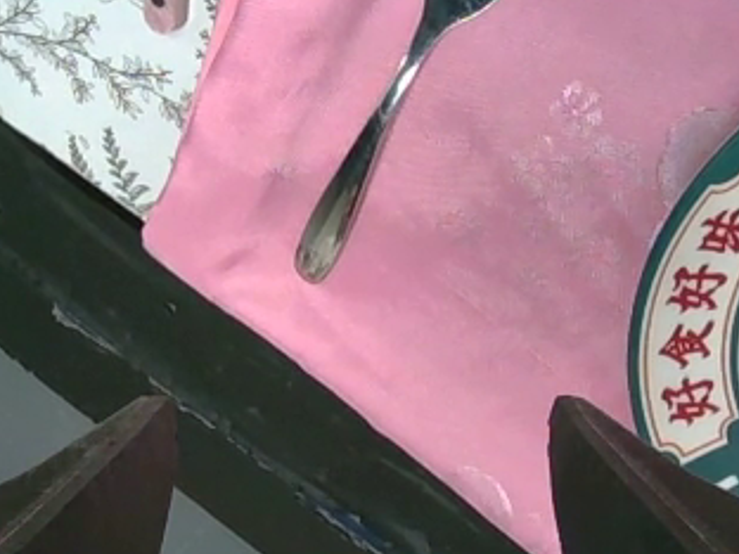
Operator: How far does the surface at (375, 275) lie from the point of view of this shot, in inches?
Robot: 12 inches.
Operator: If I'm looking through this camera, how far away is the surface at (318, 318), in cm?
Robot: 32 centimetres.
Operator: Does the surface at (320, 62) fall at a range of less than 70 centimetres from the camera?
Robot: Yes.
